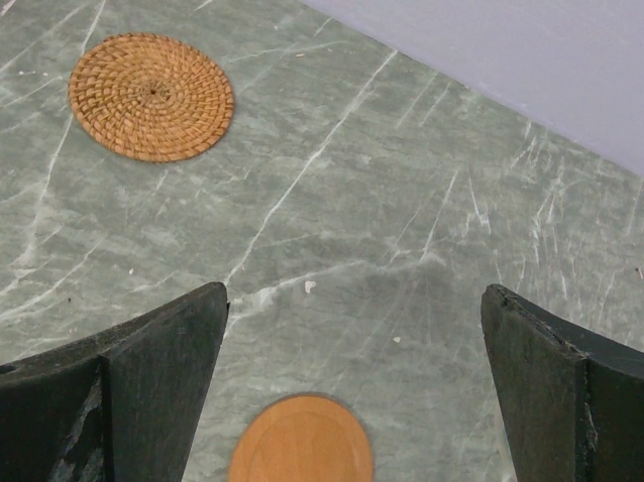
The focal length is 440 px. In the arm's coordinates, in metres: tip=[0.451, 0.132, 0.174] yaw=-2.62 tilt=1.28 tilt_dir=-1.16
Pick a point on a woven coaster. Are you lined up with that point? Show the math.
Woven coaster: pixel (149, 89)
Going straight down, the gripper lands at: (278, 353)
Offset right in the image ≈ -0.110 m
Offset up in the image ≈ 0.180 m
Image right, in the arm's axes = (cos(yaw), sin(yaw)) = (cos(-2.62), sin(-2.62)) = (-0.867, -0.498)
Image up, in the arm's axes = (-sin(yaw), cos(yaw)) = (0.498, -0.867)
Move = offset right * image right + offset up * image up = -0.110 * (-0.867, -0.498) + 0.180 * (0.498, -0.867) = (0.185, -0.101) m
Goal = tip + move = (0.451, 0.132) + (0.185, -0.101) = (0.636, 0.031) m
Length of the move = sqrt(0.185^2 + (-0.101)^2) = 0.211 m
Lined up (within 0.02 m)? 0.211 >= 0.02, so no
